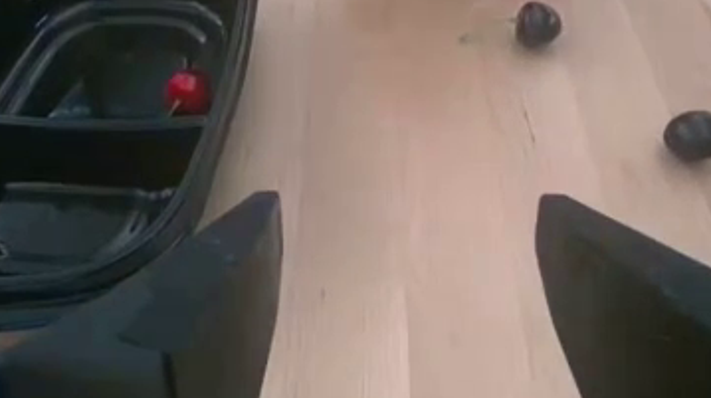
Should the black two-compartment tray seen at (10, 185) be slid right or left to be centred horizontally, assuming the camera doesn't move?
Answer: right
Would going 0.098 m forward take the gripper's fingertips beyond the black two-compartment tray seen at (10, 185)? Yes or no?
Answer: no
